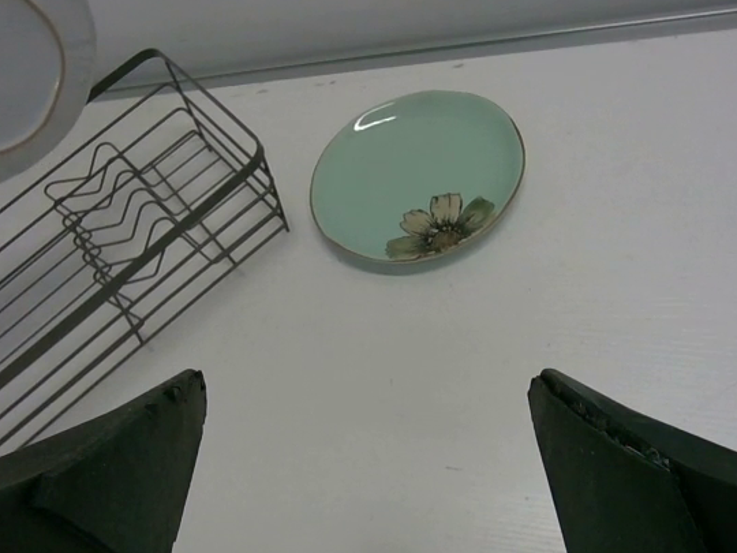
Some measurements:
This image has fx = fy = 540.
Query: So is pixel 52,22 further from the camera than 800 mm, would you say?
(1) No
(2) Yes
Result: 1
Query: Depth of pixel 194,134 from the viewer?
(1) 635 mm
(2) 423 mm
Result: 1
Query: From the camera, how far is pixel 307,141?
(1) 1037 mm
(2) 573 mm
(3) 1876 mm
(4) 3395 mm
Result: 2
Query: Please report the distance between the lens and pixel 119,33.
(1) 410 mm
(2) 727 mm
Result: 2
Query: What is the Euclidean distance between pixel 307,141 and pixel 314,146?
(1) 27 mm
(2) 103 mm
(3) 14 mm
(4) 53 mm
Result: 3
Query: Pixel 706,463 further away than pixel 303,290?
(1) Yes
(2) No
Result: 2
